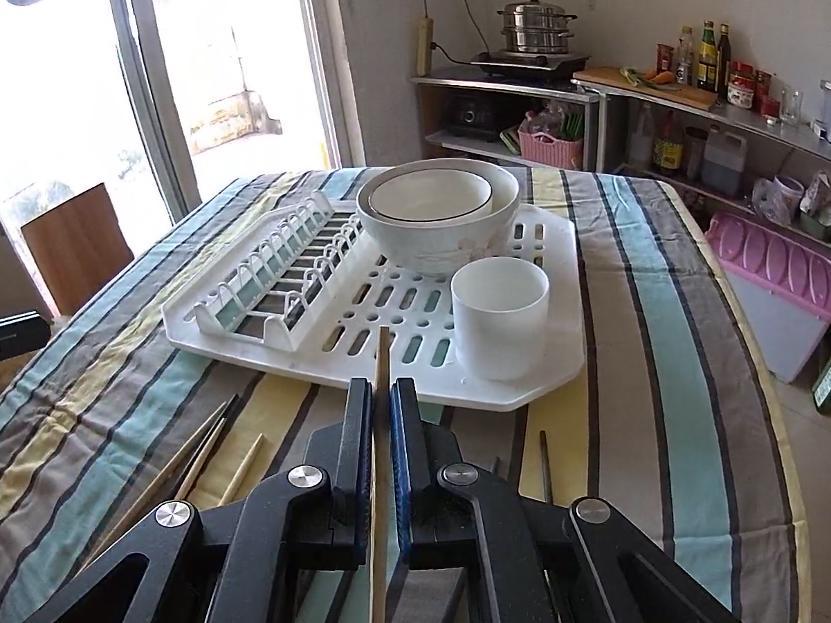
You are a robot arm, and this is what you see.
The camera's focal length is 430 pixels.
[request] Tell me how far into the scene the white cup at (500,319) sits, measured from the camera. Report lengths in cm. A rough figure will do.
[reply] Roughly 26cm.
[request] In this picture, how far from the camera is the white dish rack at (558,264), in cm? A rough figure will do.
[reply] Roughly 39cm.
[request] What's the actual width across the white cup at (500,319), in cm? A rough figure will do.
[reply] Roughly 6cm.
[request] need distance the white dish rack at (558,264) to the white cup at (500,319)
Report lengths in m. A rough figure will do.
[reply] Roughly 0.17m.
